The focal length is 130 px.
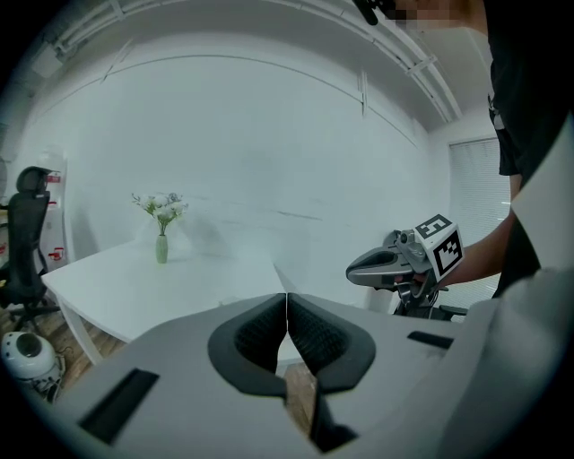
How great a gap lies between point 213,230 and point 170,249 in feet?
0.99

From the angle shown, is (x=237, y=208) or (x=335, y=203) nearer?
(x=237, y=208)

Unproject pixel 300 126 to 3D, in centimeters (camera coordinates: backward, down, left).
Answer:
(-81.8, -71.8, -7.9)

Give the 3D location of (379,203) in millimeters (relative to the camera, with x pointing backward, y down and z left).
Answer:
(-1097, -239, -834)

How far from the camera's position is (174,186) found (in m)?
0.66

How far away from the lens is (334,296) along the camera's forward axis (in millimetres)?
1084

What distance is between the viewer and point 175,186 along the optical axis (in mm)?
662

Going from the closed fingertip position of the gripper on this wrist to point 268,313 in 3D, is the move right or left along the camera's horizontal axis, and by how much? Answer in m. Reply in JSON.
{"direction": "left", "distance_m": 0.021}

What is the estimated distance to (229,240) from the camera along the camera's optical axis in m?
0.79

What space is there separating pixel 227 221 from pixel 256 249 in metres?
0.25

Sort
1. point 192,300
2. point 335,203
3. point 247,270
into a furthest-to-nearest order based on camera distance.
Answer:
1. point 335,203
2. point 247,270
3. point 192,300

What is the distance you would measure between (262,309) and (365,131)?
1.49 meters

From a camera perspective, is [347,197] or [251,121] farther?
[347,197]

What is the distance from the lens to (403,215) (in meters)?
1.23

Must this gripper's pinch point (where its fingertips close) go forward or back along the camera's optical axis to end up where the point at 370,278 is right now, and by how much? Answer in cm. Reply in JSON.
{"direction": "forward", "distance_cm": 8.1}

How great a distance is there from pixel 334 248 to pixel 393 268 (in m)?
0.86

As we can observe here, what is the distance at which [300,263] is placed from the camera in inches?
37.26

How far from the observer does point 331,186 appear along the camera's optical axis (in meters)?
0.94

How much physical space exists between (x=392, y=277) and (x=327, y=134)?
1074 millimetres

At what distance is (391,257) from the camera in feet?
0.69

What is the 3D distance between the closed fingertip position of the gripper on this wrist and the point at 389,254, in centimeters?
20.8

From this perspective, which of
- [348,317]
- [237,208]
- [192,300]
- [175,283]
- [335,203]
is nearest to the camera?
[348,317]

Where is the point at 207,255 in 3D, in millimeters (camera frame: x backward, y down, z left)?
(-744, 164, 492)

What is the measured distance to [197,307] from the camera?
13.38 inches

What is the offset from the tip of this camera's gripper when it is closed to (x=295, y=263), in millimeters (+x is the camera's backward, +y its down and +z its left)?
(-824, 187, -40)

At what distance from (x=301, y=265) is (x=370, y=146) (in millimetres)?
1211

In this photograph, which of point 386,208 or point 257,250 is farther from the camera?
point 386,208
